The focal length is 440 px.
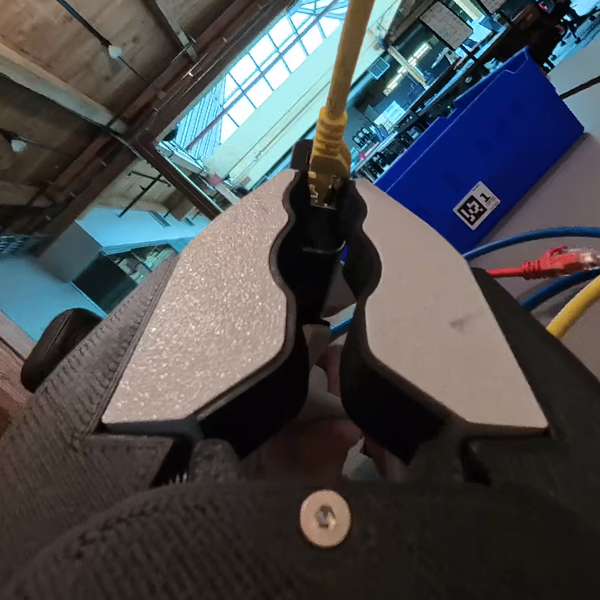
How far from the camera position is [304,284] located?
15.2cm

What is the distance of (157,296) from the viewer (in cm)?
8.9

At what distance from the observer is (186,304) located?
0.087 m

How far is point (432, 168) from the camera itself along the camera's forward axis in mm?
394

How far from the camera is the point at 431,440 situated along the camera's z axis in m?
0.070

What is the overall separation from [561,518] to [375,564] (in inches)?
0.96

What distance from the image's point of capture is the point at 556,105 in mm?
384

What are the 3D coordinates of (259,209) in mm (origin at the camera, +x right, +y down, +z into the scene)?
(-10, -24, 110)

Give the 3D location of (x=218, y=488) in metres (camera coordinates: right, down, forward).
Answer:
(-0.009, 0.022, 0.059)

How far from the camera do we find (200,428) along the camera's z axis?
70mm

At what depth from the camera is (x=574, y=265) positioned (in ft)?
0.717

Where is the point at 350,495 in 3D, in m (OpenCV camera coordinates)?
(0.006, 0.022, 0.058)

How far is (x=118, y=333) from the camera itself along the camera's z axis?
82 mm
